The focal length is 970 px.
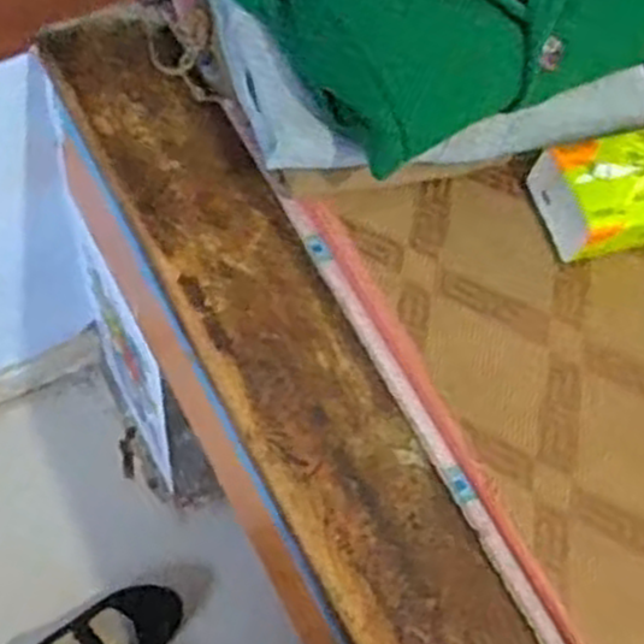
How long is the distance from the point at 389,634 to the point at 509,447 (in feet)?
0.57

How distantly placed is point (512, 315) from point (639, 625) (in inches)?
9.64

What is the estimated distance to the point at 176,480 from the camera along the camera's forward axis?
133.4cm

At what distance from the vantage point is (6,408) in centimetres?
136.2

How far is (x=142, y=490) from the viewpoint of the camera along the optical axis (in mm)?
1331

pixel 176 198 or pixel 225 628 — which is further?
pixel 225 628

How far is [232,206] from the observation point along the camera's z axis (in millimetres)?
798

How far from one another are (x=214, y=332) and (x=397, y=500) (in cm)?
18.0

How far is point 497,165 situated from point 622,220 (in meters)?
0.12

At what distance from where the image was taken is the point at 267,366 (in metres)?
0.72

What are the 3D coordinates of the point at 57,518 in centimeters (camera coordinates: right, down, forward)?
(-36.9, 27.4, 130.8)

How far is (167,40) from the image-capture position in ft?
2.85

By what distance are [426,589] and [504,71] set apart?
1.204ft

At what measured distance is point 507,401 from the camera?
754mm

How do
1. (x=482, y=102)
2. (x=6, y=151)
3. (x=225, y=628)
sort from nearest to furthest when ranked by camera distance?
(x=482, y=102) < (x=6, y=151) < (x=225, y=628)

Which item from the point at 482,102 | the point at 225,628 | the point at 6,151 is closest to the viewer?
the point at 482,102

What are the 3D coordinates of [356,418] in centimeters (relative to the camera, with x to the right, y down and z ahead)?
(2.4, 7.1, 71.6)

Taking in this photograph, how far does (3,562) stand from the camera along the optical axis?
4.185 feet

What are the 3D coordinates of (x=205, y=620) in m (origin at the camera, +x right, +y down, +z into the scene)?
(-0.157, 0.399, 1.274)

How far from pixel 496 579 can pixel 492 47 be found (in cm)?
36.8

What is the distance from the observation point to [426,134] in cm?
72.9

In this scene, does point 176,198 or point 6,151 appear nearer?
point 176,198
